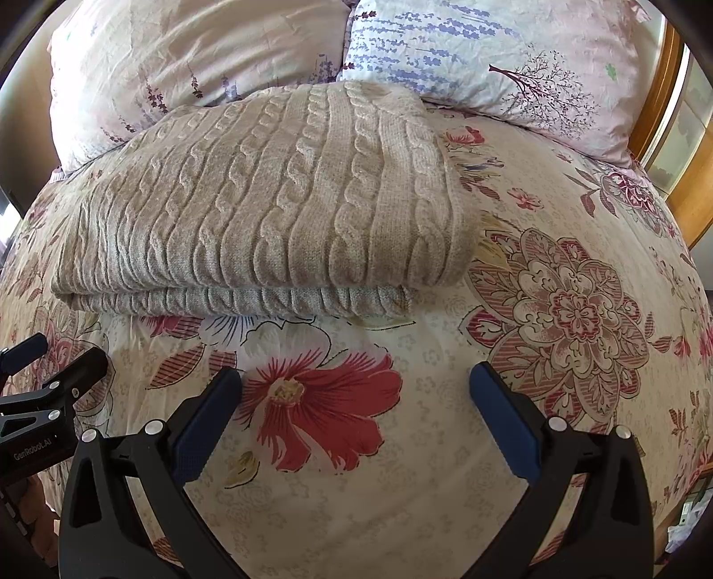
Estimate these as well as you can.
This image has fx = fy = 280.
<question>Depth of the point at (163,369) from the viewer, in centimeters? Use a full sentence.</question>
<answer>In camera coordinates, the point at (163,369) has a depth of 10.6 cm.</answer>
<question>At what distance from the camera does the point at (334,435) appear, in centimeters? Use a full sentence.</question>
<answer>The point at (334,435) sits 9.4 cm from the camera.</answer>
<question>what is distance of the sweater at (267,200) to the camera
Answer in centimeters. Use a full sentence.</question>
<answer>Along the camera's viewing axis, the sweater at (267,200) is 9.9 cm out.</answer>
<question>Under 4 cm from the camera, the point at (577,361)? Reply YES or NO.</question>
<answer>NO</answer>
